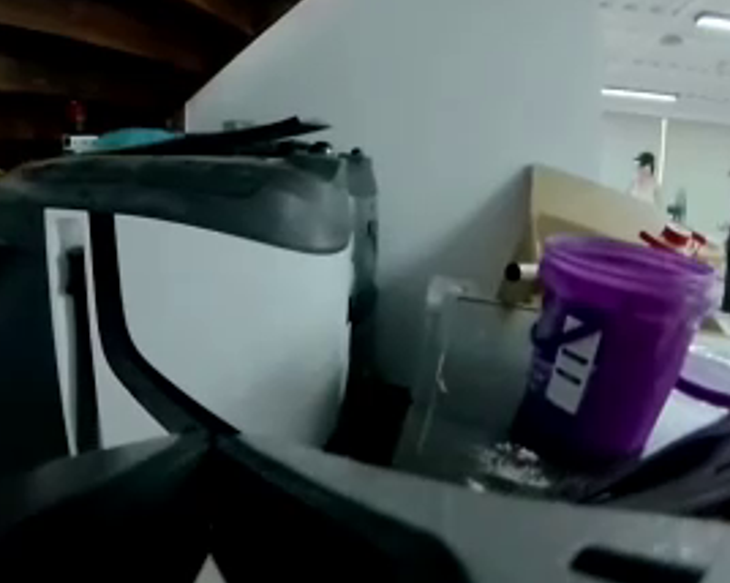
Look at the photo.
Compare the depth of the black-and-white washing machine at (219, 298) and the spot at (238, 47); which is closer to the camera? black-and-white washing machine at (219, 298)
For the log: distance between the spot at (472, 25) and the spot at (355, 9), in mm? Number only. 444
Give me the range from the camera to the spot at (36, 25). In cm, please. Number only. 71.7
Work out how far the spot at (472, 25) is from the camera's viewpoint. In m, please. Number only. 1.385
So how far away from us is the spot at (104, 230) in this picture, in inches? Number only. 16.0
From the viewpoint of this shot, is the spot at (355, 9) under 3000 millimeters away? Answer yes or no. Yes
